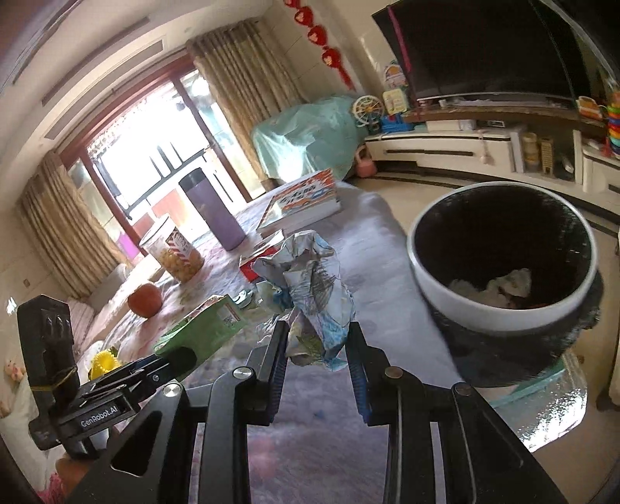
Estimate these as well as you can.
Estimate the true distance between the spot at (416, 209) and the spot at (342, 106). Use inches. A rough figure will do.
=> 40 in
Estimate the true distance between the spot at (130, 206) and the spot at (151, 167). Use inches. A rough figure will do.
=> 24 in
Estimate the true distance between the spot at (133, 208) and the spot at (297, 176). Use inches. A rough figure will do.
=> 99 in
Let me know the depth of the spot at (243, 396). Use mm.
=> 70 mm
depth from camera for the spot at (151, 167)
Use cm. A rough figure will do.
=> 255 cm
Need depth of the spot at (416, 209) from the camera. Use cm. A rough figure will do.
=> 110 cm
